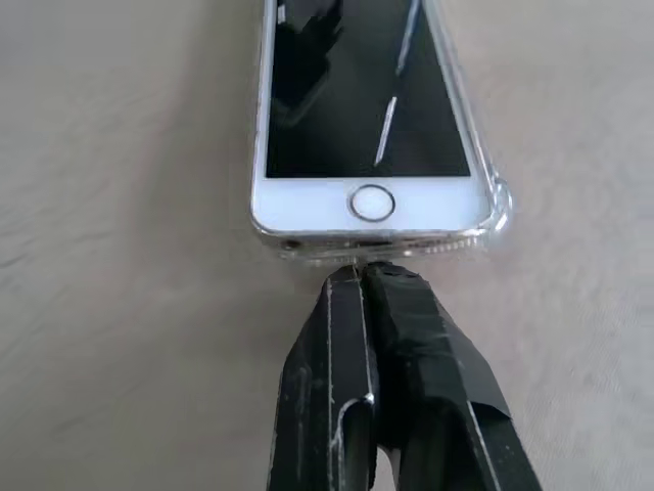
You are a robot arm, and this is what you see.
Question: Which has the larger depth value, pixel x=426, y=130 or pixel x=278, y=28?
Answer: Pixel x=278, y=28

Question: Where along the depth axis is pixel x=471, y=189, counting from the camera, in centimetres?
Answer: 10.3 centimetres

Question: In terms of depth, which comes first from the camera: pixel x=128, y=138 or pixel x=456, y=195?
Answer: Pixel x=456, y=195

